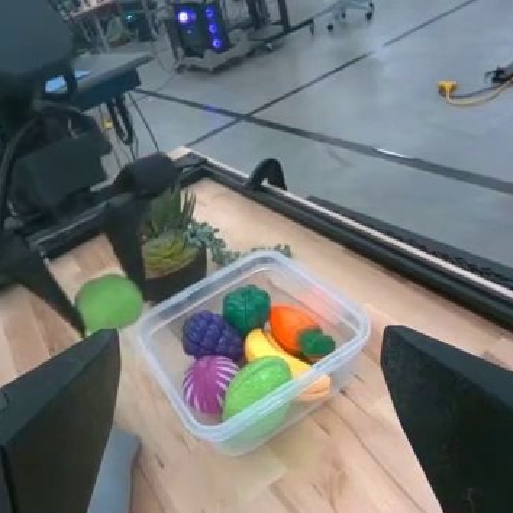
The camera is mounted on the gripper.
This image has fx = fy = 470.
(1) Find the depth of the green vegetable.
1: 34.3 cm
2: 58.8 cm
Solution: 1
(2) Is the green vegetable more than 2 cm wide, edge to edge?
1: Yes
2: No
Solution: 1
(3) What is the depth value of the spiky green potted plant?
1: 104.8 cm
2: 54.2 cm
Solution: 2
(4) Could you tell me how far apart the green vegetable at x=107, y=303 and the spiky green potted plant at x=170, y=239 really are?
1: 56.6 cm
2: 34.4 cm
3: 20.9 cm
Solution: 3
